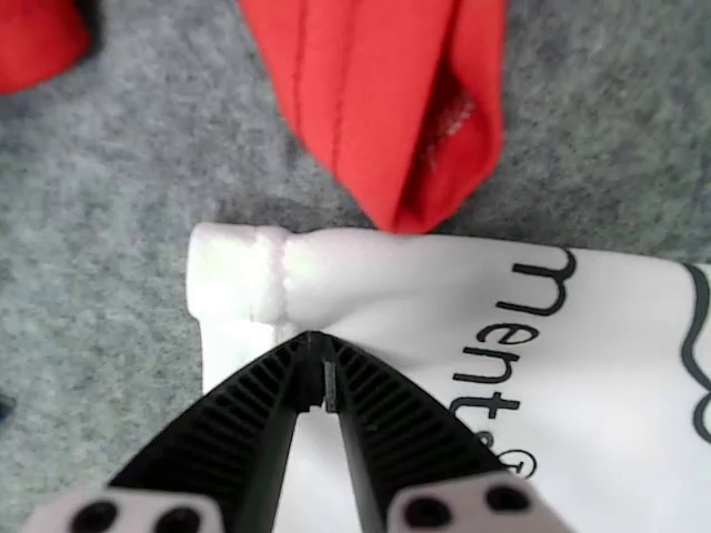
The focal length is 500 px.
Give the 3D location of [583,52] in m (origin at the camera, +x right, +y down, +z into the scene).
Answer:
(0.042, -0.036, 0.088)

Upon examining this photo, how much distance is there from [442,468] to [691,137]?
0.252ft

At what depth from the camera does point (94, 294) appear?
0.112 meters

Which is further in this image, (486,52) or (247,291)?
(247,291)

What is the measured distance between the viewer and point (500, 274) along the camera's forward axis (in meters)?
0.105

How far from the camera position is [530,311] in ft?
0.357

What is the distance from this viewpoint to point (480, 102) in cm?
7.7

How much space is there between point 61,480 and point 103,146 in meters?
0.098

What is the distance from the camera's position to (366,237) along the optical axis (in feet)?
0.338

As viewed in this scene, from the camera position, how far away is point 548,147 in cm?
9.6

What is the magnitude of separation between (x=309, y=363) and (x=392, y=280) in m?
0.027

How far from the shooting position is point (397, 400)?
100 millimetres

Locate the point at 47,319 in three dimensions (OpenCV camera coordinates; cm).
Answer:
(-6.7, 1.3, 11.5)

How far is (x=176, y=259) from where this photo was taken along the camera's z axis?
10.7cm

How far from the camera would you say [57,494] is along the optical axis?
142 mm

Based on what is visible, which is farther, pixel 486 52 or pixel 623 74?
pixel 623 74

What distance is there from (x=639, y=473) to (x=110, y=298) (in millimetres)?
137

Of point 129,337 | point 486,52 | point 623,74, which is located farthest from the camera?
point 129,337

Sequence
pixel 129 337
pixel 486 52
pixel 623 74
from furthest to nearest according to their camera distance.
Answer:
1. pixel 129 337
2. pixel 623 74
3. pixel 486 52

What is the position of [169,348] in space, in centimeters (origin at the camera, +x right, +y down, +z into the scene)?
(-4.0, 2.0, 11.8)

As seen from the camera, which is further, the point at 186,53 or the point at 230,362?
the point at 230,362

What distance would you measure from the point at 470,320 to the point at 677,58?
0.062m

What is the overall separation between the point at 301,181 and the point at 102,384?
0.073 metres
